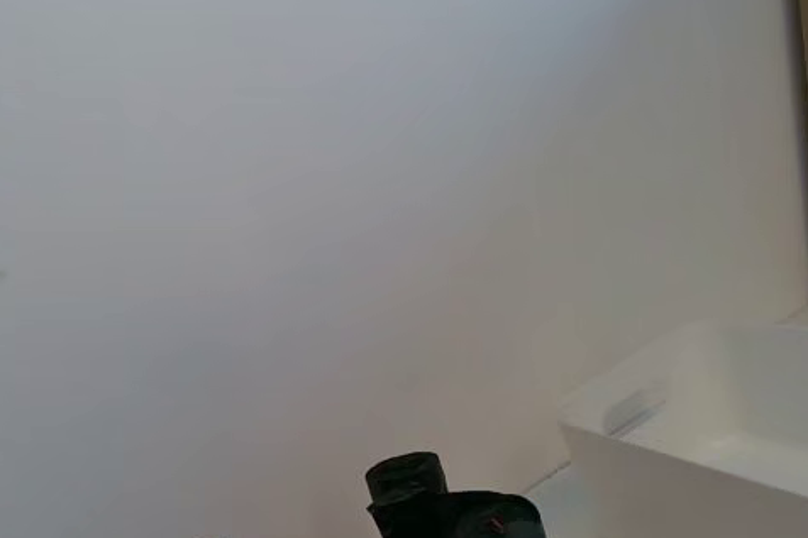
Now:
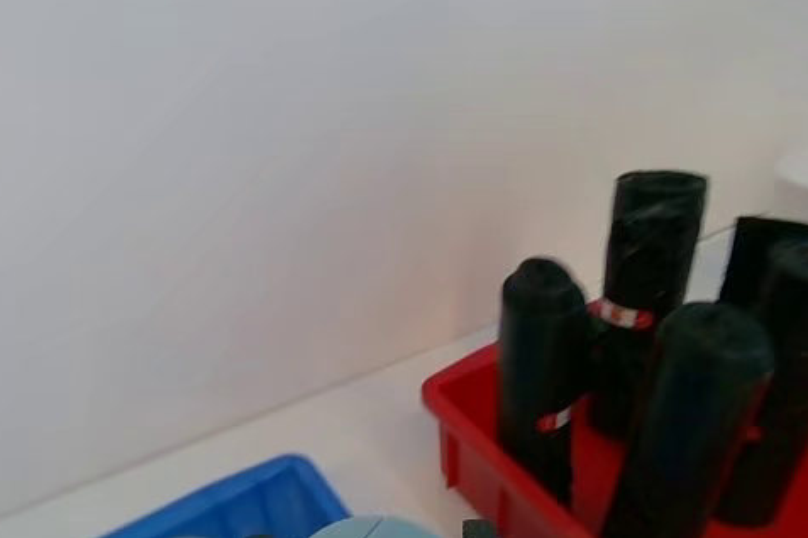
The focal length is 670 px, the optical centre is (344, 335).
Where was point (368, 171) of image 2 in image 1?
[192, 496]
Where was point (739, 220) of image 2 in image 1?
[443, 496]
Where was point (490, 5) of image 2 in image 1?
[266, 344]
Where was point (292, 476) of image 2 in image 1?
out of view
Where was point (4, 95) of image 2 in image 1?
out of view
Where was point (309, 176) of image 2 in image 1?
[136, 514]
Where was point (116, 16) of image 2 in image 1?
out of view
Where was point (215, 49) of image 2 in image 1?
[29, 438]
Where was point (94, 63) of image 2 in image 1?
out of view
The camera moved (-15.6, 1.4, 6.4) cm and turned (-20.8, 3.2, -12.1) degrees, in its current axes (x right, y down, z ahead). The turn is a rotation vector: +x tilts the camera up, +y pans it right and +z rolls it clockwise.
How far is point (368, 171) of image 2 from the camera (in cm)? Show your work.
Match in image 1: (192, 496)
Lens distortion: small
Without the rotation = (192, 496) rotated by (20.8, -3.2, 12.1) degrees = (149, 212)
Shift in x = 149 - 368 = -219 px
Pixels from centre = 149 - 344 = -195 px
Depth = (focal length * move right - pixels from centre * move ahead) / shift = (670 * (-15.6) - (-195) * 6.4) / (-219) = (-10452 - (-1248)) / (-219) = -9204 / (-219) = 42.0 cm
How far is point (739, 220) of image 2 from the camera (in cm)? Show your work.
Match in image 1: (443, 496)
Lens distortion: small
Without the rotation = (443, 496) rotated by (20.8, -3.2, 12.1) degrees = (394, 264)
Shift in x = 394 - 739 = -345 px
Pixels from centre = 394 - 344 = 50 px
Depth = (focal length * move right - pixels from centre * move ahead) / shift = (670 * (-15.6) - 50 * 6.4) / (-345) = (-10452 - 320) / (-345) = -10772 / (-345) = 31.2 cm
